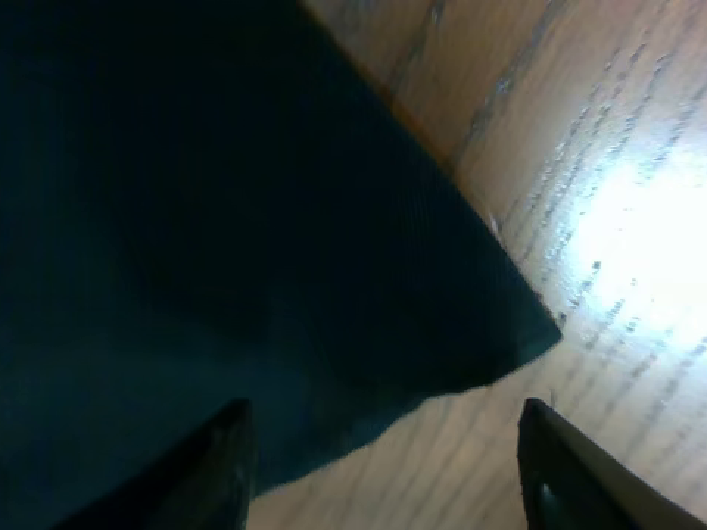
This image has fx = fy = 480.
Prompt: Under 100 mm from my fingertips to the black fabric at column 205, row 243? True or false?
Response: True.

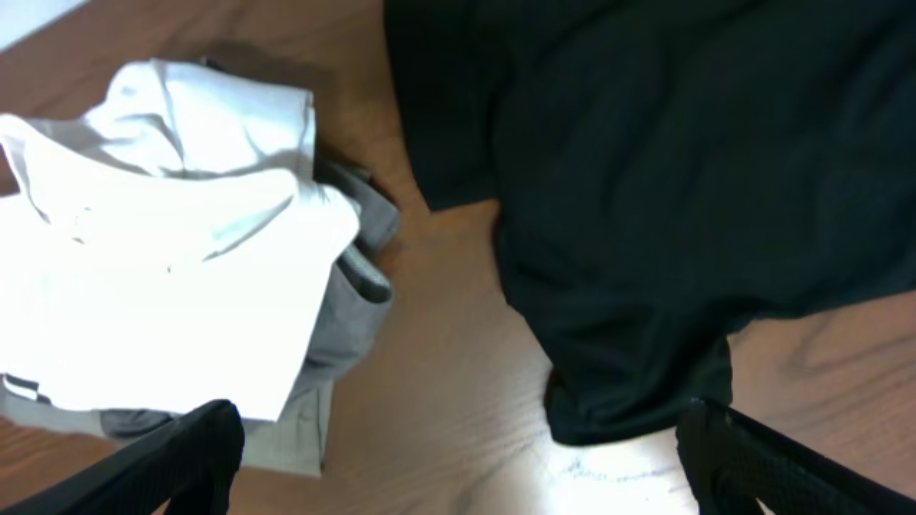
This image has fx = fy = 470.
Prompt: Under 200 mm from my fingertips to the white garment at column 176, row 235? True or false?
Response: False.

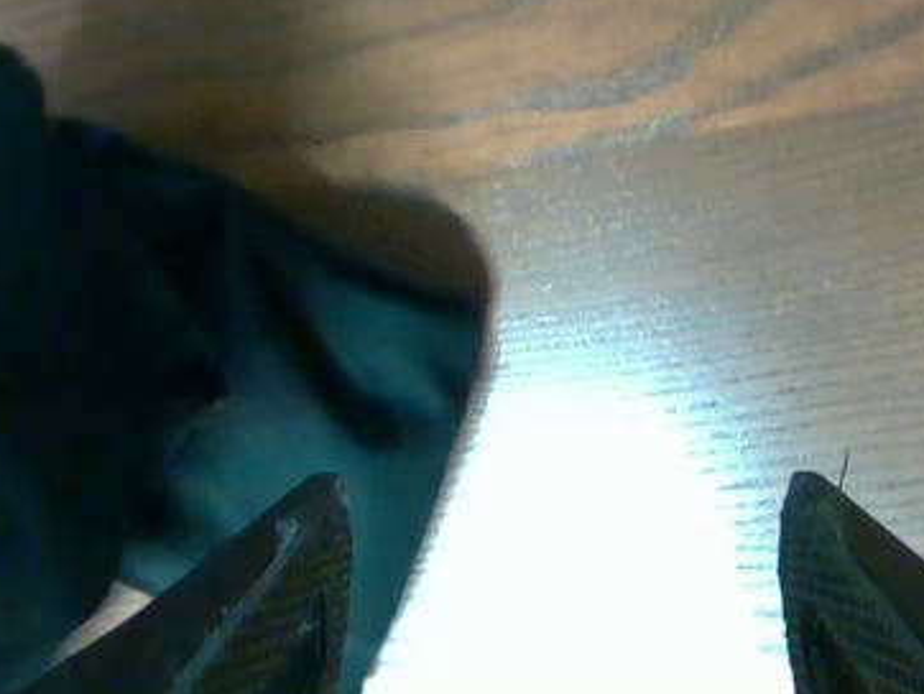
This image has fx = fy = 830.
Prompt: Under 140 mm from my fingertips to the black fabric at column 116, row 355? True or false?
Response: False.

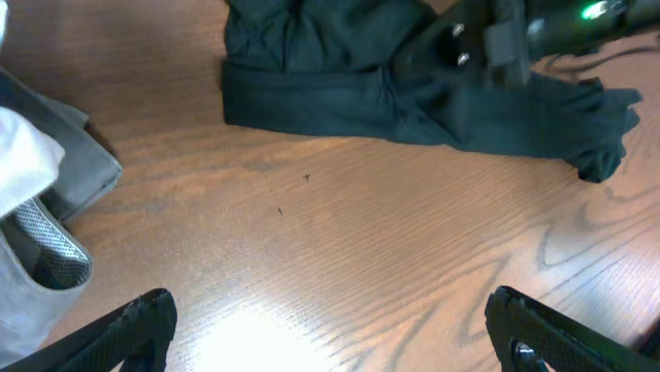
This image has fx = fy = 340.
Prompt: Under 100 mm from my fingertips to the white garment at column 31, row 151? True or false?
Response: False.

